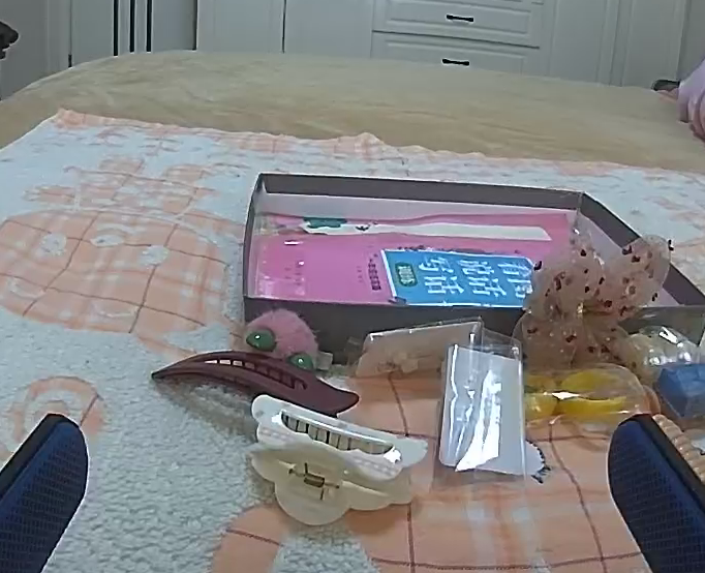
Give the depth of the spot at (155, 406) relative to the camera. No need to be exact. 12 inches
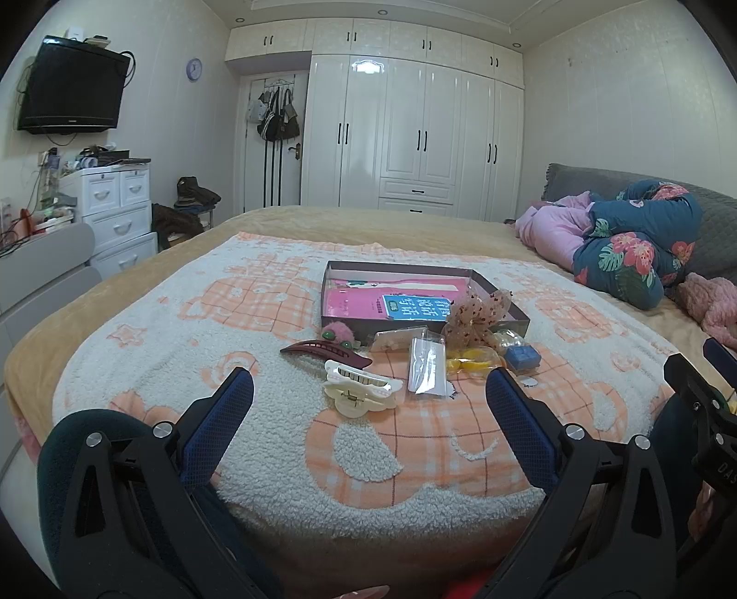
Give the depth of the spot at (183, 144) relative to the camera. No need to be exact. 74 inches
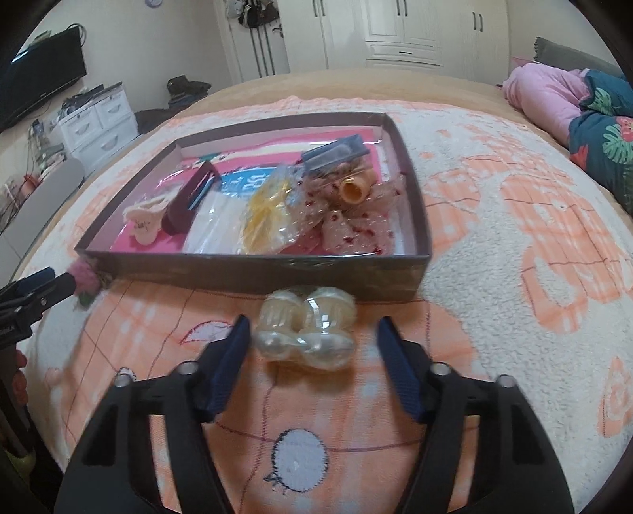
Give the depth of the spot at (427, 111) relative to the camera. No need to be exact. 14 inches
